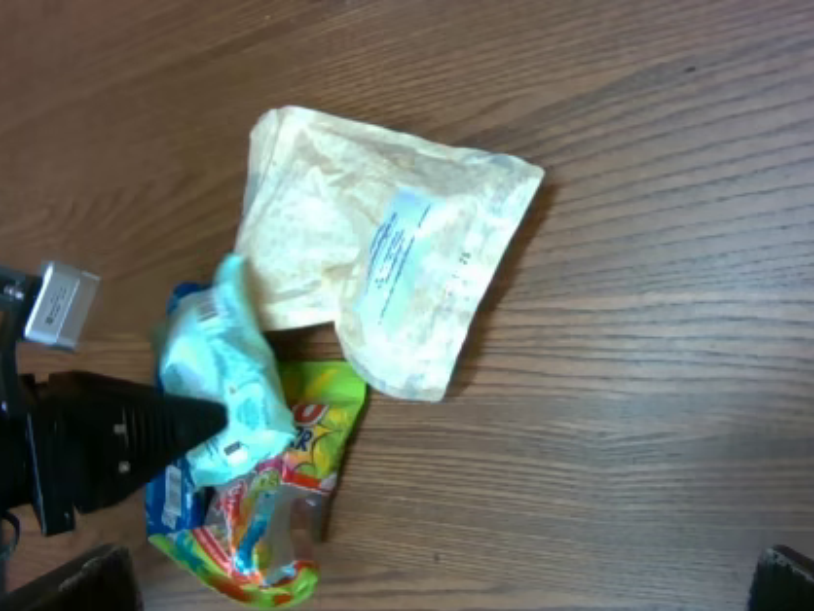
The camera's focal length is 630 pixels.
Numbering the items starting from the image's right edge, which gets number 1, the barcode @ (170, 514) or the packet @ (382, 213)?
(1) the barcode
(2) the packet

(2)

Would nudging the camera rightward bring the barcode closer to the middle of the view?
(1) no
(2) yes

(1)

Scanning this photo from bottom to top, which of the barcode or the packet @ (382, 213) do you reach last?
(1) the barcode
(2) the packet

(2)

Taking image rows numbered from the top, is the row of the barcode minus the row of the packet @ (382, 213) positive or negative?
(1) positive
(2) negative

(1)

